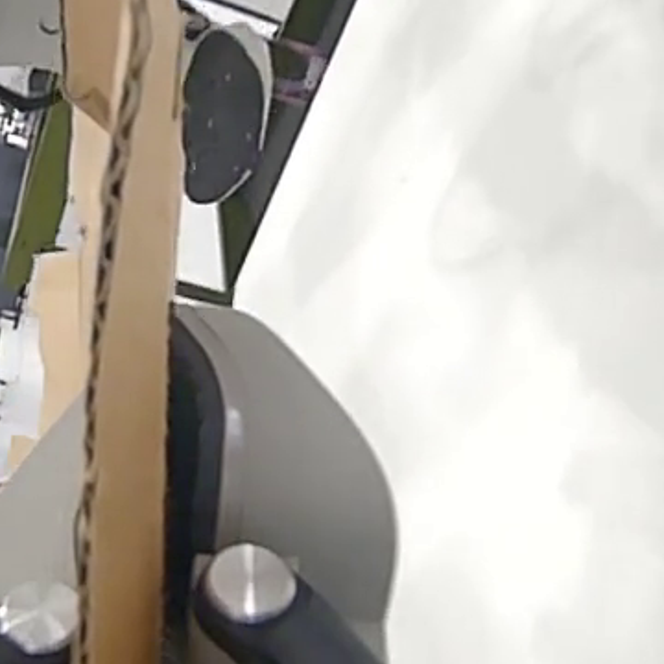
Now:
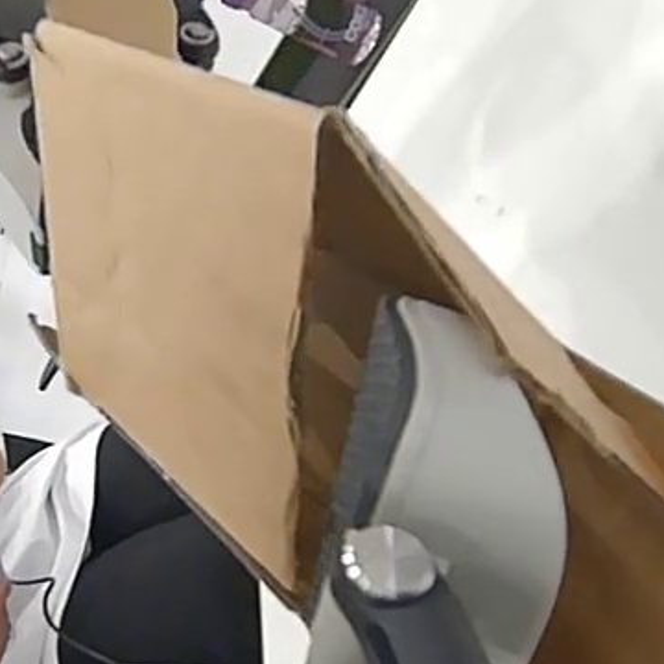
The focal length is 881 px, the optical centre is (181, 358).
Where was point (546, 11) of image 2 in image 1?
[438, 15]
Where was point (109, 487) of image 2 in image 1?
hidden
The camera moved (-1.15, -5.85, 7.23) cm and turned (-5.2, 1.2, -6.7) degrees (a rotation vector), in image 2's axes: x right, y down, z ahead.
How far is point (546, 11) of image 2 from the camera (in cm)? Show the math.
In image 1: (438, 15)
Lens distortion: too large to triangulate
Depth ≈ 40.7 cm
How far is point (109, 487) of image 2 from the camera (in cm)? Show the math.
In image 1: hidden, so can't triangulate
Depth ≈ 90.9 cm
